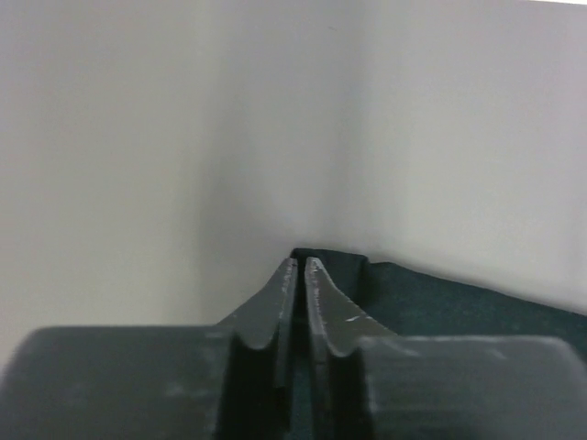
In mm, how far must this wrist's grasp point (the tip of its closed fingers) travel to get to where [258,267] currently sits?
18

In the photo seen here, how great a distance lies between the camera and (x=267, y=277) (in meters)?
0.153

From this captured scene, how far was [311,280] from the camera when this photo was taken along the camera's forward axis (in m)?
0.115

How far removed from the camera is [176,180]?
15.2 centimetres

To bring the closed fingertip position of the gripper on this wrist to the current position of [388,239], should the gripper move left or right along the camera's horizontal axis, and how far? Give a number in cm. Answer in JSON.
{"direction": "right", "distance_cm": 3.7}

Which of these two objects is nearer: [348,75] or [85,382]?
[85,382]

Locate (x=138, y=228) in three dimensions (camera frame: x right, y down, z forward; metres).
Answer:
(-0.069, 0.003, 0.153)

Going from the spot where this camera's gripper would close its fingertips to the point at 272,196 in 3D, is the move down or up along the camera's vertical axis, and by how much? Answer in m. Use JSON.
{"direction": "up", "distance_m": 0.029}

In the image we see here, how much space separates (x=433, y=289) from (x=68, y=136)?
169mm

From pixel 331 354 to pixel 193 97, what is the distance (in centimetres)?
13.6

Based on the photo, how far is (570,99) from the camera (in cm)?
14.9

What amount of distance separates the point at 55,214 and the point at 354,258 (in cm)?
13.0

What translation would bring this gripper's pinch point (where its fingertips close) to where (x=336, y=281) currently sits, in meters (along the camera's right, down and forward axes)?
(0.015, 0.007, 0.002)

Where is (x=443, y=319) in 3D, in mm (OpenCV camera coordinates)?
(62, 42, 151)

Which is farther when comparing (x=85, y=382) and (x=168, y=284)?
(x=168, y=284)

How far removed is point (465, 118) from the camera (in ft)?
0.492

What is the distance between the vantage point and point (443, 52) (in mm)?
149

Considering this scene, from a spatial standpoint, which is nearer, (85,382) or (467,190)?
(85,382)

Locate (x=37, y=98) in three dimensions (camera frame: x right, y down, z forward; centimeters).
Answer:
(-11.2, -5.2, 15.1)

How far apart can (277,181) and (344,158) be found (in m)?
0.030

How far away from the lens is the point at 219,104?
0.151m

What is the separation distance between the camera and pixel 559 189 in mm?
151

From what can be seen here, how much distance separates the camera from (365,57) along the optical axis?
0.490 feet

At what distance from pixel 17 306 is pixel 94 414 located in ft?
0.540

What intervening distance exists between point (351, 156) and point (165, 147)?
0.259ft
